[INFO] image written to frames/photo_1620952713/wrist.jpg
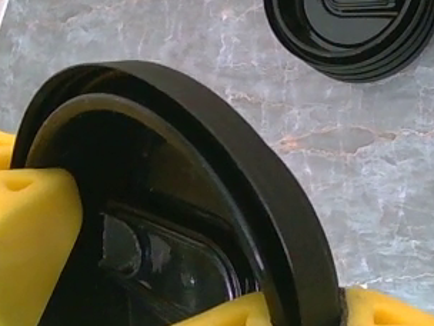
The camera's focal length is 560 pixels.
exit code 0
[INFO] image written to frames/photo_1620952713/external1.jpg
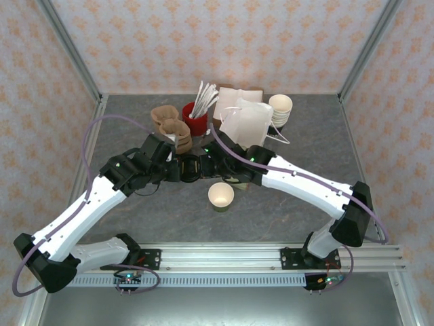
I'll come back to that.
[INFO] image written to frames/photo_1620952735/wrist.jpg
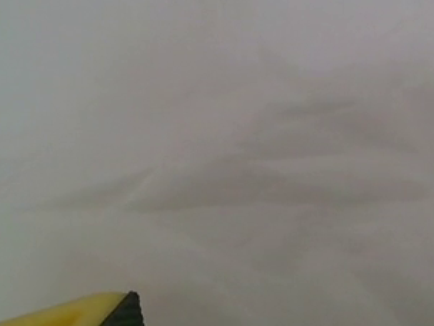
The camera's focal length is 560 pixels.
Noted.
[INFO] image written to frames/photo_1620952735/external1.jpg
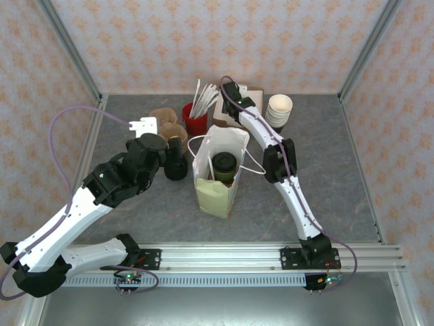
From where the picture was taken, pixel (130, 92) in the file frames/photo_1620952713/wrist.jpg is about 0.096 m away.
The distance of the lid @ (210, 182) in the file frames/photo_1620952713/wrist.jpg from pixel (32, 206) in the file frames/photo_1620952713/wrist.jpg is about 0.049 m.
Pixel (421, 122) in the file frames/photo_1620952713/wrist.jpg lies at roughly 0.303 m from the camera.
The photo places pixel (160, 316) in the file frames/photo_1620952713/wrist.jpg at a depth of 0.130 m.
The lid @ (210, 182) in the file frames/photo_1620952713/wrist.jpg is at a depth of 0.080 m.
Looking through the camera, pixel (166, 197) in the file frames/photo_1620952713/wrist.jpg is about 0.122 m away.
